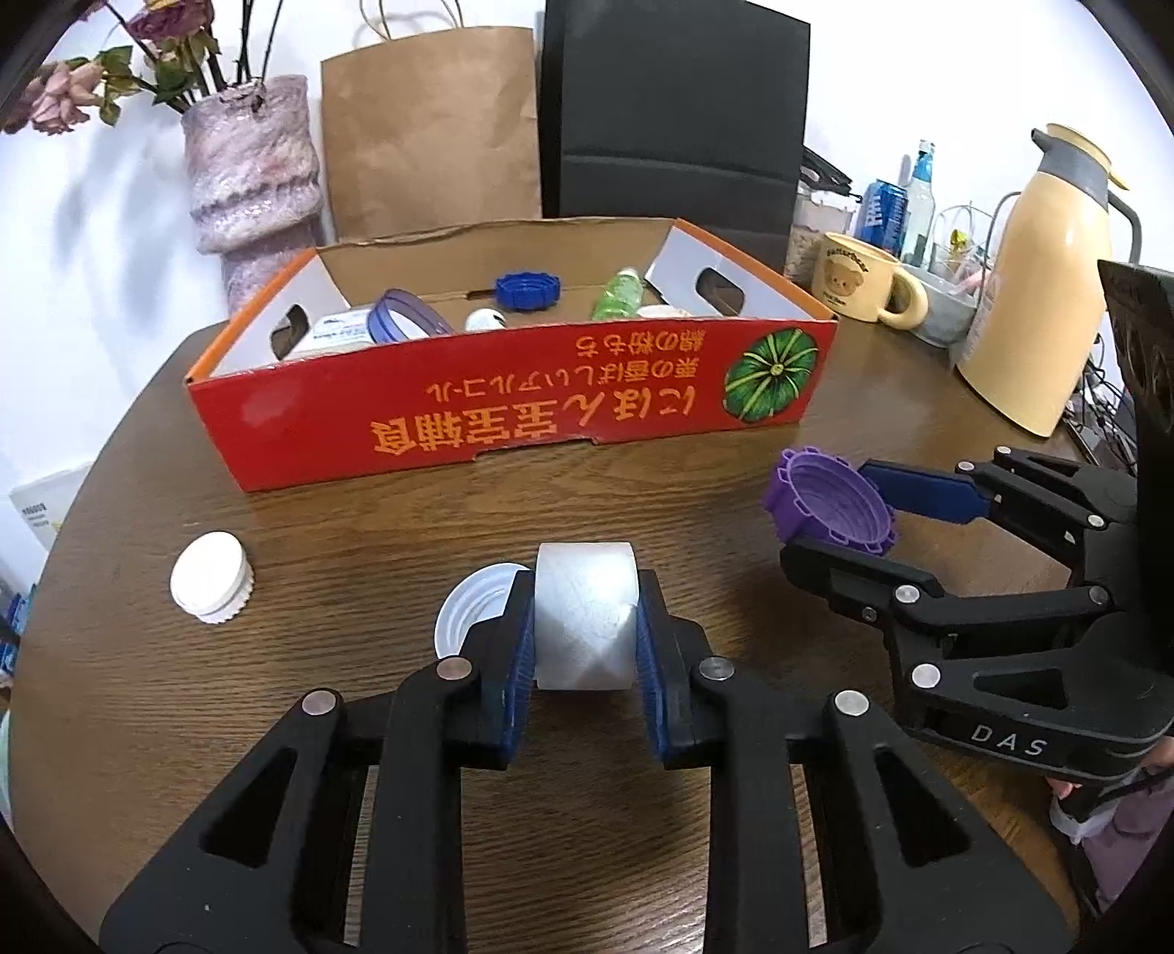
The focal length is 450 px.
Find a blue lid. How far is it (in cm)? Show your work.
Position in the image: (523, 289)
Opposite edges: (495, 292), (560, 292)
Apparent span = 560 - 495 = 65 px
Physical span ~ 5.1 cm
Distance = focal length * physical span / apparent span = 450 * 5.1 / 65 = 35.3 cm
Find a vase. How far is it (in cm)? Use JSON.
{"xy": [254, 197], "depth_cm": 24.2}
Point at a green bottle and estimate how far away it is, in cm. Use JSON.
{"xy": [621, 299], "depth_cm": 29.0}
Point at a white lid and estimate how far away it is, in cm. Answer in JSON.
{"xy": [210, 574], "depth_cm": 13.4}
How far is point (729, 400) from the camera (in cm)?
22.3
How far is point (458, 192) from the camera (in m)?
0.340
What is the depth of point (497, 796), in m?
0.106
